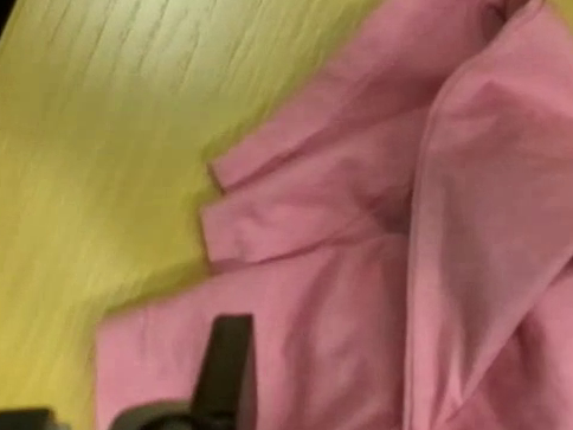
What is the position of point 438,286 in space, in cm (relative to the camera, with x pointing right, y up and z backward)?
(4.4, -2.0, -24.6)

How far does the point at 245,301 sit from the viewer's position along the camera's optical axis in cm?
27.5

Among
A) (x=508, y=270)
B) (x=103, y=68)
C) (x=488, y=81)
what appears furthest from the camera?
(x=103, y=68)

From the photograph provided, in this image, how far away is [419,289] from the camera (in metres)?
0.24

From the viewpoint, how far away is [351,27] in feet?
0.91

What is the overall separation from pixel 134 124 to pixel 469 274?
0.379ft

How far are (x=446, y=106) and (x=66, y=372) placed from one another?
14.8 centimetres

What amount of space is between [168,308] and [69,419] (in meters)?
0.05

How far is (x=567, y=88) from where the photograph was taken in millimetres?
256

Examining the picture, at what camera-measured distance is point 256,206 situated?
27.8 cm

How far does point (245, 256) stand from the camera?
281 millimetres

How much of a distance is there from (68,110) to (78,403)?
0.309 ft

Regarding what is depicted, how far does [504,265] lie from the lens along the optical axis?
23.0cm

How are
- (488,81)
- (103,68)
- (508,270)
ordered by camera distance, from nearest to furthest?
(508,270)
(488,81)
(103,68)

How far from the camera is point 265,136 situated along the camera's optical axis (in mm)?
276

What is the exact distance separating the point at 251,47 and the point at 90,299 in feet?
0.31

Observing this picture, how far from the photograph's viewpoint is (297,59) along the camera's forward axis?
0.911 feet

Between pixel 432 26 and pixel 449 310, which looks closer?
pixel 449 310

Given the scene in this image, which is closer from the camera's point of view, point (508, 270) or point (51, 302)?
point (508, 270)

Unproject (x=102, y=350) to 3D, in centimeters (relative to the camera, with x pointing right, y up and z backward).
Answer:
(-5.9, -4.3, -28.1)

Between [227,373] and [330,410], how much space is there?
0.14 meters

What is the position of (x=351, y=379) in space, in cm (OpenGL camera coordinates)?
(2.0, -5.1, -26.5)

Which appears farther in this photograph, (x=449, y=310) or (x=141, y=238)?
(x=141, y=238)
